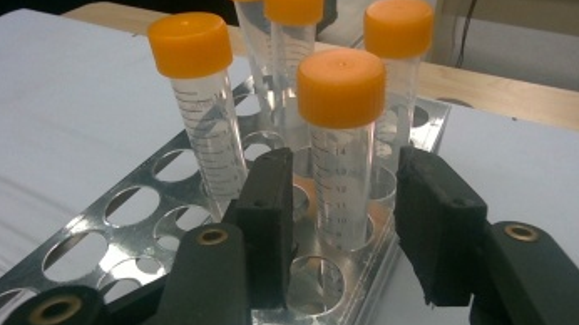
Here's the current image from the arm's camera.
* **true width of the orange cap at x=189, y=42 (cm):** 2.0
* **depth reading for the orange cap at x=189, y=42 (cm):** 9.2
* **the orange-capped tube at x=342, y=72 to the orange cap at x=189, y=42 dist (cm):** 4.3
